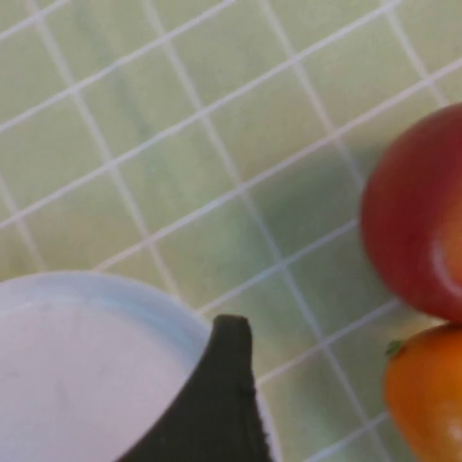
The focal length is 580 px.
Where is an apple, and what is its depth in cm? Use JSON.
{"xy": [439, 201], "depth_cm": 19.7}
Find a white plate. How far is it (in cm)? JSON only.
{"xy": [54, 366], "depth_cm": 26.2}
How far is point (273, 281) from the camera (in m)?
0.265
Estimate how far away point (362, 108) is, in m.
0.272
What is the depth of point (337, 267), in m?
0.265
